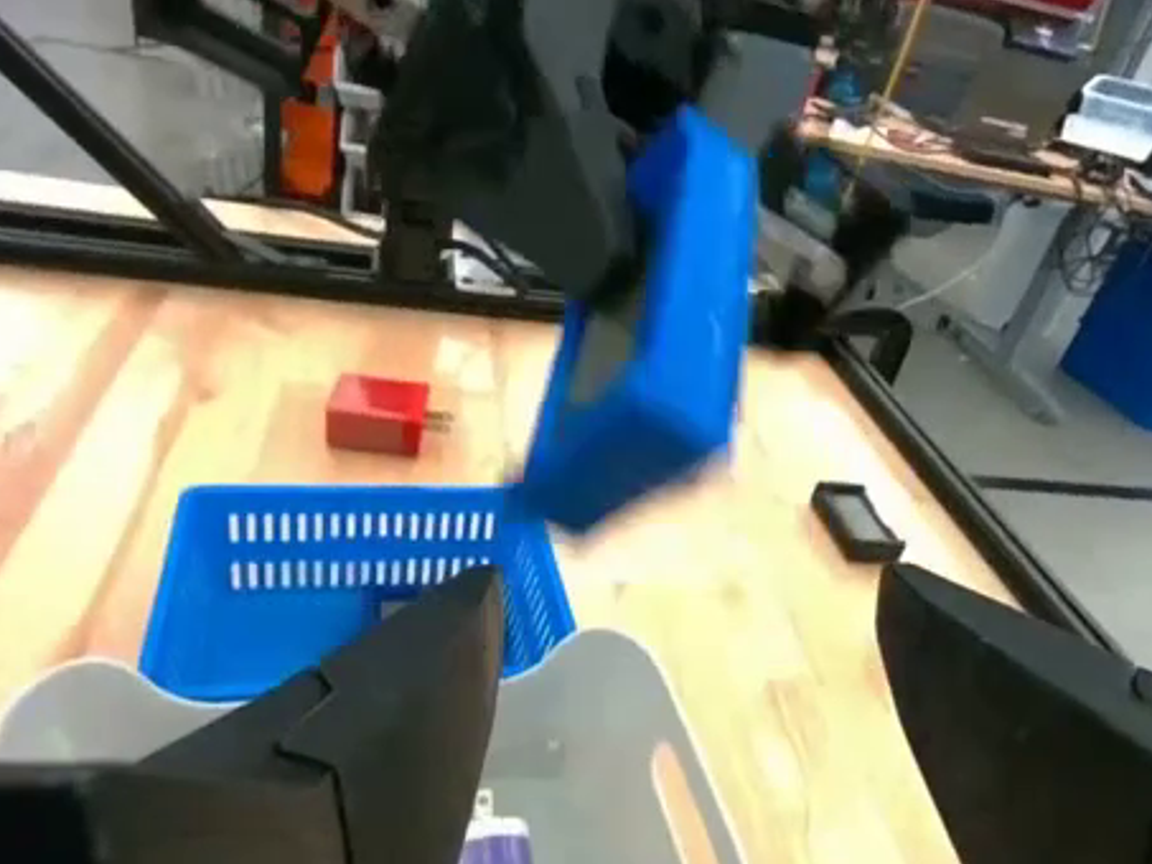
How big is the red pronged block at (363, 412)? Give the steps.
Actual size ≈ 5.3 cm
Endpoints: (326, 408), (422, 420)
Size in the image = √((422 − 326)² + (420 − 408)²) = 97 px
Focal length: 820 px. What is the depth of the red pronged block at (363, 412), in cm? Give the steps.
Distance from the camera = focal length × actual size ÷ size in the image = 820 × 5.3 ÷ 97 = 44.8 cm
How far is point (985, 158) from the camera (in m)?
2.39
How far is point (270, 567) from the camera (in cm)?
36.1
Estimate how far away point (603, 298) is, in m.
0.13
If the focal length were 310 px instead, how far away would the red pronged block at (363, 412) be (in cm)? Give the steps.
Distance from the camera = focal length × actual size ÷ size in the image = 310 × 5.3 ÷ 97 = 16.9 cm
